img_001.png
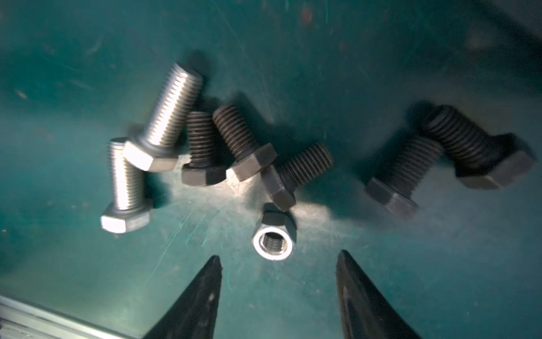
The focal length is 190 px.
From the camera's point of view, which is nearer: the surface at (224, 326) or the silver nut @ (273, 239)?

Of the surface at (224, 326) and the silver nut @ (273, 239), the camera is closer to the silver nut @ (273, 239).

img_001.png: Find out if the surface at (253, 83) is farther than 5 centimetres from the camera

yes

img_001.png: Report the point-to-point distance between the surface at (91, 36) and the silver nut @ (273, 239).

The distance separating the surface at (91, 36) and the silver nut @ (273, 239) is roughly 13.9 centimetres.

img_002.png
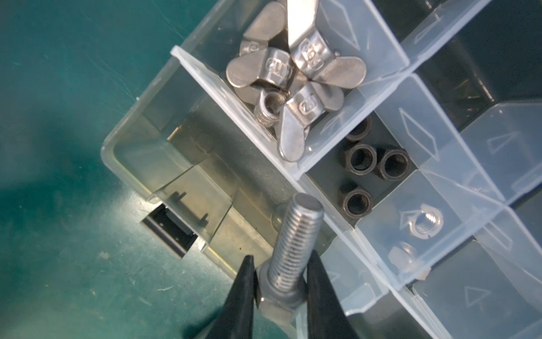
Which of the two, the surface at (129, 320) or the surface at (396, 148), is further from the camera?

Of the two, the surface at (129, 320) and the surface at (396, 148), the farther is the surface at (129, 320).

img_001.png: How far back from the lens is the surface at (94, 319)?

The depth of the surface at (94, 319) is 19.3 centimetres.

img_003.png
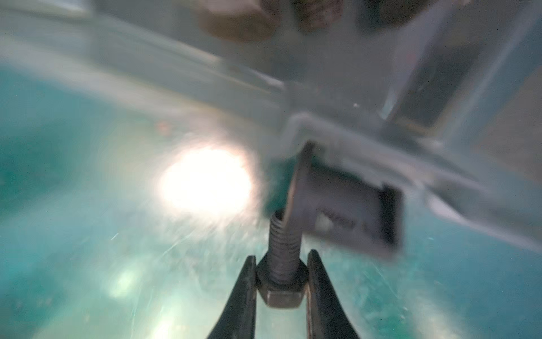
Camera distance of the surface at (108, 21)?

The camera is separated from the surface at (108, 21) by 7.1 centimetres.

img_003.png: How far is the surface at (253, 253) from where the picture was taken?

The estimated depth of the surface at (253, 253) from the camera is 11.6 centimetres.

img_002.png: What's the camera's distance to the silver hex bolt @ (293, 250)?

From the lens, the silver hex bolt @ (293, 250) is about 7.6 centimetres away.

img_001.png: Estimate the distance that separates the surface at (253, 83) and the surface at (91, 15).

The actual distance between the surface at (253, 83) and the surface at (91, 15) is close to 8.6 centimetres.

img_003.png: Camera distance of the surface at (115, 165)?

From where the picture was taken, the surface at (115, 165) is about 9.6 centimetres away.

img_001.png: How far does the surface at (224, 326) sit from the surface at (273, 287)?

The surface at (224, 326) lies at a distance from the surface at (273, 287) of about 6.8 centimetres.

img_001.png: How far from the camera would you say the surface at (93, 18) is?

The range from the camera to the surface at (93, 18) is 9.3 centimetres.

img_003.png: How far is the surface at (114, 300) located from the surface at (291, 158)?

The direct distance between the surface at (114, 300) and the surface at (291, 158) works out to 17.1 centimetres.

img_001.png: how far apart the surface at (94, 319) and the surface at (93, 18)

The distance from the surface at (94, 319) to the surface at (93, 18) is 25.4 centimetres.

